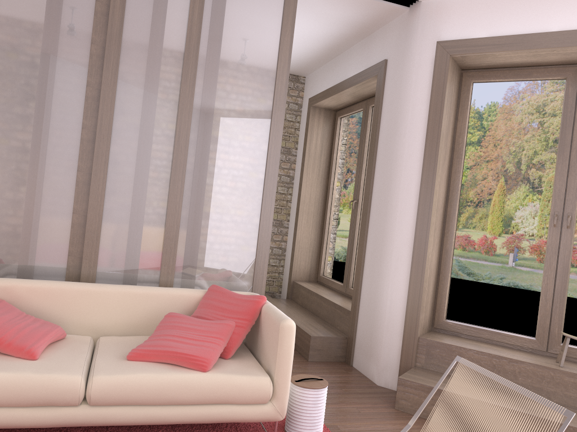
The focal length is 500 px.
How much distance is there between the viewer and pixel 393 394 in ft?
13.2

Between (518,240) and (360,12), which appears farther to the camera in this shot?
(360,12)

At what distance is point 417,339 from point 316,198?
287 centimetres

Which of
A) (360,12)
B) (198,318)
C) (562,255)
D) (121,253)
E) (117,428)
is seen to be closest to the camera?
(117,428)

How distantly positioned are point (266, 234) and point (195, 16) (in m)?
1.69

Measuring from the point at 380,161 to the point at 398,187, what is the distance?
0.44 m

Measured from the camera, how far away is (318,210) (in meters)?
6.55

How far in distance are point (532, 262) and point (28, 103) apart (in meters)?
3.92

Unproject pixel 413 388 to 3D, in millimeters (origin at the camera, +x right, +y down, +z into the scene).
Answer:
(912, 1261, 3636)

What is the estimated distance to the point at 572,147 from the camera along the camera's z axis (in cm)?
384

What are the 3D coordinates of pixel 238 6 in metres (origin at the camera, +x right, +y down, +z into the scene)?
(-0.38, -1.56, 3.72)

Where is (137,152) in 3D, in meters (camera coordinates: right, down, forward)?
(-1.09, -0.46, 3.59)

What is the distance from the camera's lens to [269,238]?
12.7 ft

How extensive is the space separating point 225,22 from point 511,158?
2.51 meters

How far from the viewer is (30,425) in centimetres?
245

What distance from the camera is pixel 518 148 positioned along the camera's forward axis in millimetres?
4056

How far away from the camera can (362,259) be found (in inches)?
183

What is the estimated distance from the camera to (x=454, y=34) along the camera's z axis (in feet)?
13.2

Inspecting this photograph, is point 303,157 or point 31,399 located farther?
point 303,157

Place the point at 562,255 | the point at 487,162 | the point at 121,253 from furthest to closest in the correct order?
the point at 487,162 → the point at 562,255 → the point at 121,253

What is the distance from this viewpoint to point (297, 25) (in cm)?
502

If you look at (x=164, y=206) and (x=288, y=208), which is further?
(x=288, y=208)

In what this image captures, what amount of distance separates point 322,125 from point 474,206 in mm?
2792
